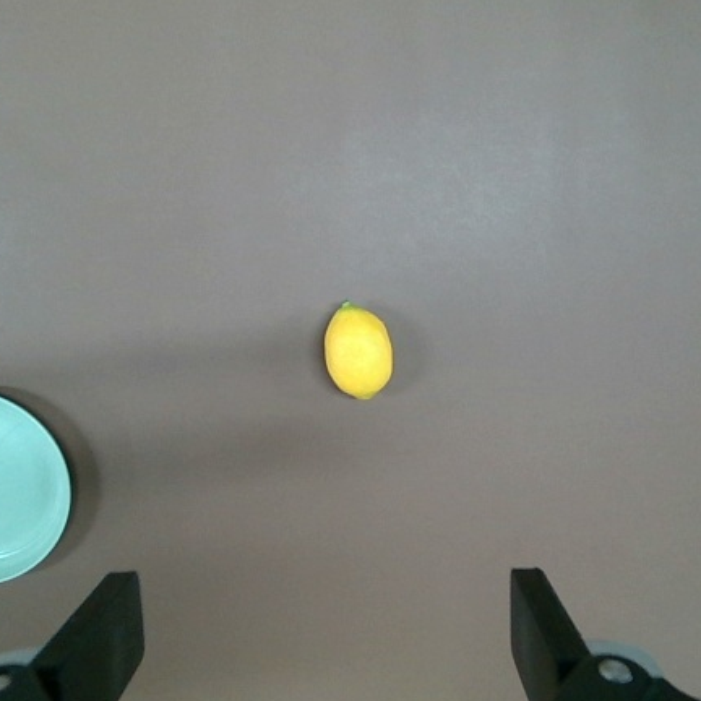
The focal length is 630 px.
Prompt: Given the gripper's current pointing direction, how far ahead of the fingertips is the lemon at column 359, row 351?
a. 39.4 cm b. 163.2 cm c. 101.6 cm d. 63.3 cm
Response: a.

